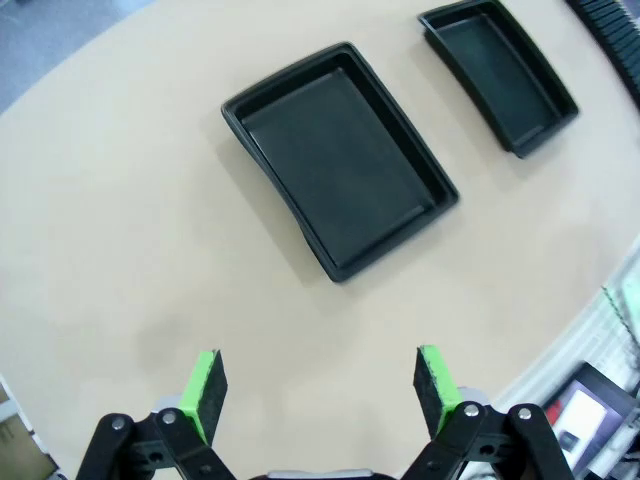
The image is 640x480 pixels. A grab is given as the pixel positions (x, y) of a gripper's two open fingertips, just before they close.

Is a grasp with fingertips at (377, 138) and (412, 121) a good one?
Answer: Yes

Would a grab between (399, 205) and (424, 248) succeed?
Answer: Yes

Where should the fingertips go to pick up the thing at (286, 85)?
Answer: [[374, 138], [412, 116]]

